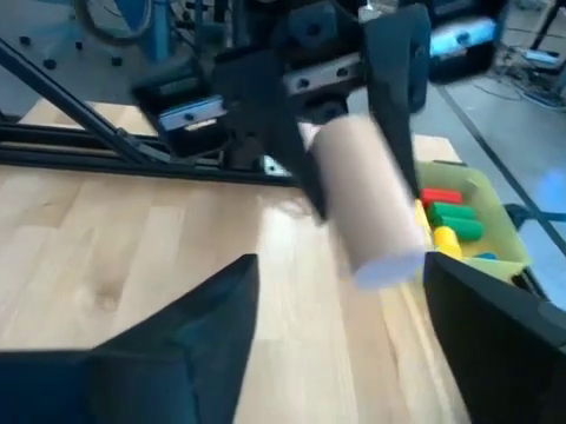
[request] Give me the depth of pixel (37, 77).
A) 84.4 centimeters B) 46.1 centimeters
[reply] B)
[request] Which one is deeper in the image, pixel (282, 153) or pixel (159, 297)?
A) pixel (159, 297) B) pixel (282, 153)
[reply] A)
[request] I need to know which is nearer the camera, pixel (423, 24) or pixel (351, 359).
A) pixel (423, 24) B) pixel (351, 359)
[reply] A)
[request] I'm wondering how far pixel (482, 137) is from pixel (555, 145).
A) 34.3 centimeters B) 155.2 centimeters C) 93.9 centimeters D) 56.7 centimeters
[reply] D)
[request] Is pixel (555, 145) less than 100 centimeters from the camera?
A) No B) Yes
[reply] A)
[request] How far from the camera would you say pixel (482, 137) is?
A) 104.6 centimeters B) 252.2 centimeters C) 162.4 centimeters D) 391.7 centimeters
[reply] B)
[request] I need the actual distance from pixel (282, 153) to pixel (159, 297), not the on-screen one.
A) 19.3 centimeters B) 12.1 centimeters C) 7.6 centimeters D) 30.7 centimeters
[reply] D)
[request] Pixel (37, 77) and pixel (423, 24): distance?
A) 21.7 centimeters B) 32.0 centimeters C) 47.1 centimeters
[reply] C)
